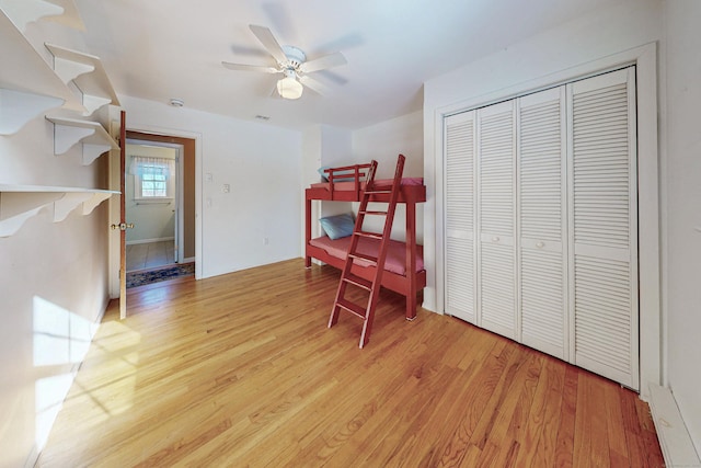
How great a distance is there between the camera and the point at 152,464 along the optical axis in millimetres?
1099

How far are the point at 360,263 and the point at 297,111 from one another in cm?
231

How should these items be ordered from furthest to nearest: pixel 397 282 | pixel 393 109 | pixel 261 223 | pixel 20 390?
pixel 261 223 > pixel 393 109 > pixel 397 282 > pixel 20 390

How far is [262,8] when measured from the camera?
5.16 ft

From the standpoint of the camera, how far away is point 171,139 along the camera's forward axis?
13.5 ft

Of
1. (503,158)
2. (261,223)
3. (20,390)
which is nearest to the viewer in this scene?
(20,390)

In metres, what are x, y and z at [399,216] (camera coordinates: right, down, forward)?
(0.76, -0.27, 3.85)

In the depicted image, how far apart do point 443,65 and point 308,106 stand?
5.69ft

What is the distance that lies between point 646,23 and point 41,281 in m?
3.56

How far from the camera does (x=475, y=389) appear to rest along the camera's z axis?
1.55 meters

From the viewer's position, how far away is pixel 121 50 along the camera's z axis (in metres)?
2.02

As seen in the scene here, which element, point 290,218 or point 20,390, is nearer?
point 20,390

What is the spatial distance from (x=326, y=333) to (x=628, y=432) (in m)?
1.86

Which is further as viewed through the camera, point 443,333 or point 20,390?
point 443,333

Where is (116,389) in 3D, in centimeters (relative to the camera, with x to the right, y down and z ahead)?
(-145, 96, 152)

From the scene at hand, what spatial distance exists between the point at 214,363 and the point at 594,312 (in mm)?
2639

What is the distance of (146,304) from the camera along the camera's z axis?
271 centimetres

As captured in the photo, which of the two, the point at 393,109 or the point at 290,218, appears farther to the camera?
the point at 290,218

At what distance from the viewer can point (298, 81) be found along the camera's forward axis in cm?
213

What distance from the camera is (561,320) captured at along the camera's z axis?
1780 millimetres

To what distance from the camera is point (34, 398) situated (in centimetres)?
113

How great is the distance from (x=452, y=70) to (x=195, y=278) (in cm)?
403

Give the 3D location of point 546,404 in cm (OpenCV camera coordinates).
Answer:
(113, 99, 143)
